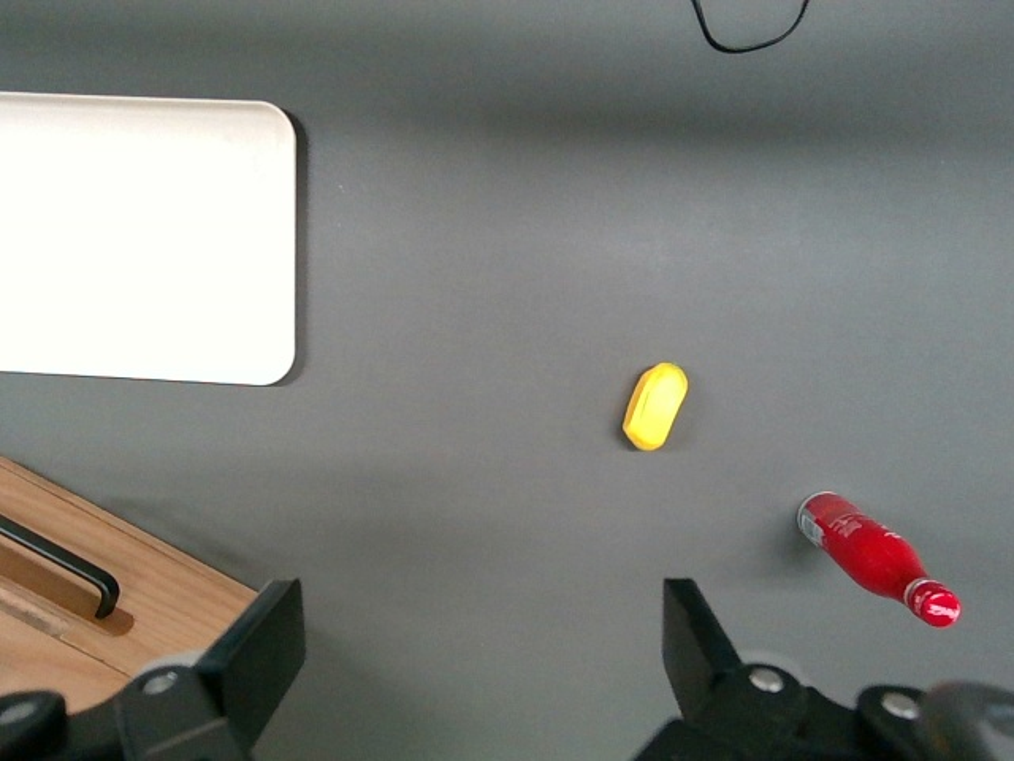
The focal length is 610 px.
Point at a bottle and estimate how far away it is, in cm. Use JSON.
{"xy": [875, 560], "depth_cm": 47.1}
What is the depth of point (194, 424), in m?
0.60
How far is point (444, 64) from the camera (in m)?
0.55
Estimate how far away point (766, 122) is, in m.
0.55
